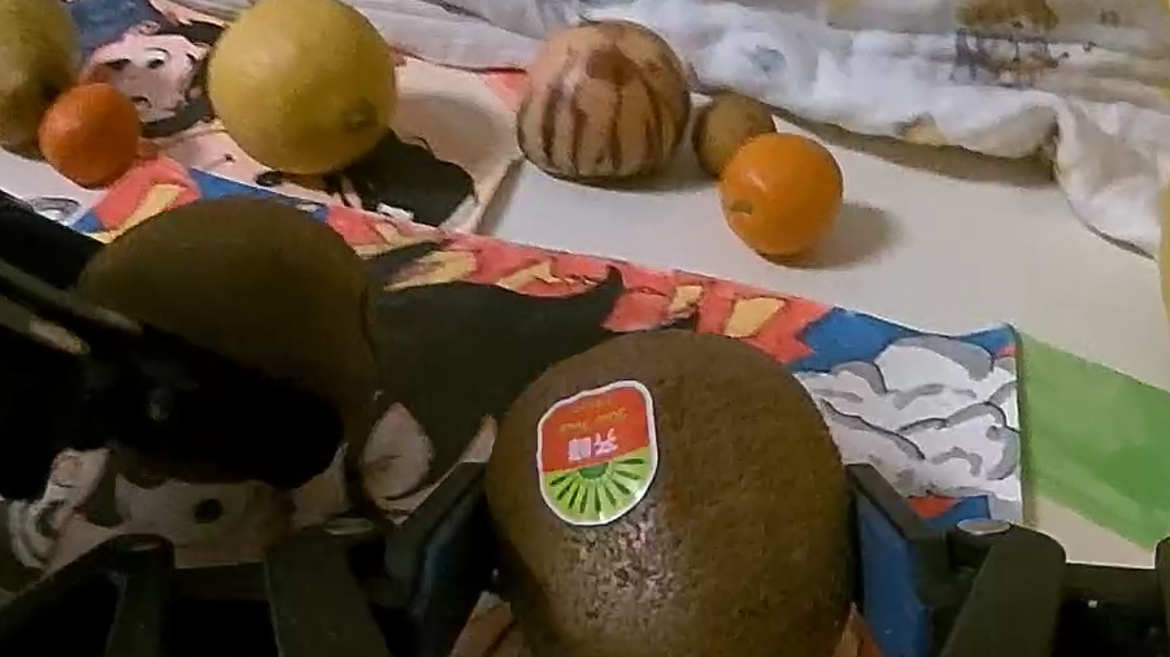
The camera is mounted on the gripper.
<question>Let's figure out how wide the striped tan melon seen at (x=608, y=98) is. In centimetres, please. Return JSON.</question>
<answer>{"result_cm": 4.9}</answer>
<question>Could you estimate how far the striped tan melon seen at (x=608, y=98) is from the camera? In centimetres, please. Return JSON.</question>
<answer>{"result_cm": 27.8}</answer>
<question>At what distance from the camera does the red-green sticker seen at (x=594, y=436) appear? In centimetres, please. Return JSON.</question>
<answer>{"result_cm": 12.2}</answer>
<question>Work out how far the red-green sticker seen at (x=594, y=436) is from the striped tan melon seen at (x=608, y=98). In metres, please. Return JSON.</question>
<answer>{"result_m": 0.170}</answer>
